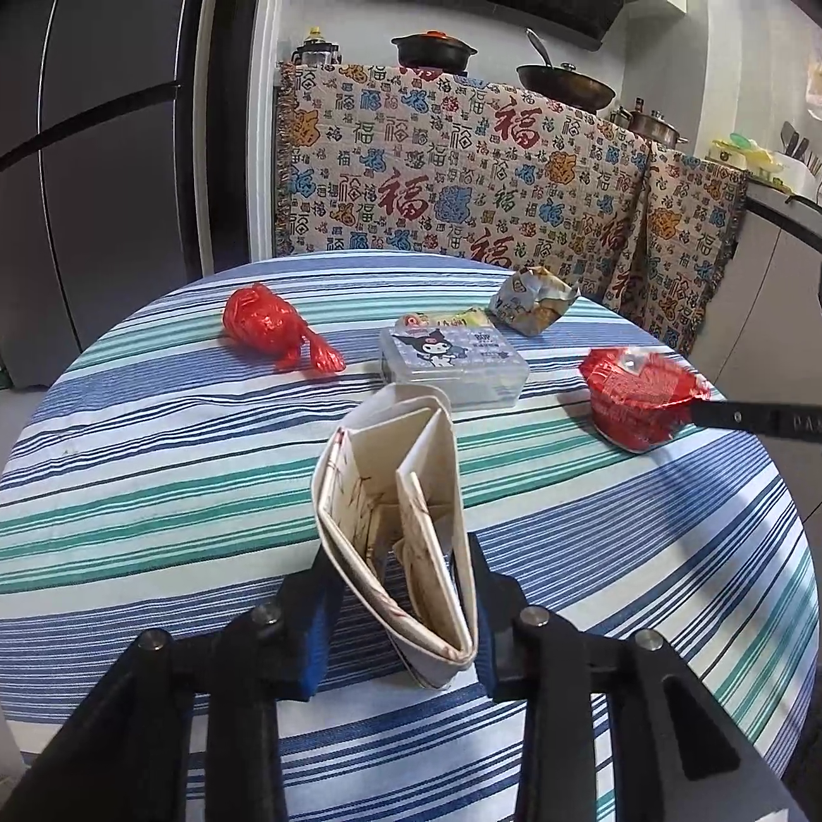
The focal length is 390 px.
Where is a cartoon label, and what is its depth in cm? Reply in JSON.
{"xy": [453, 363], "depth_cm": 21.7}
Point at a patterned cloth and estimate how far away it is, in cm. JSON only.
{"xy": [469, 184], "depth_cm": 75.5}
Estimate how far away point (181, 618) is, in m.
0.122
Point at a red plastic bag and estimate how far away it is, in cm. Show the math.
Pixel: (270, 325)
Endpoints: (269, 357), (300, 314)
Size in pixels = sqrt((300 - 269)^2 + (357 - 314)^2) = 53 px
Real size: about 3.5 cm
Depth = focal length * real size / size in pixels = 390 * 3.5 / 53 = 25.8 cm
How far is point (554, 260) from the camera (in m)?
0.918
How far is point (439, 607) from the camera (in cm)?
8.4
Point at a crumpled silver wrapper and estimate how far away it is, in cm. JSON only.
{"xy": [532, 296], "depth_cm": 30.8}
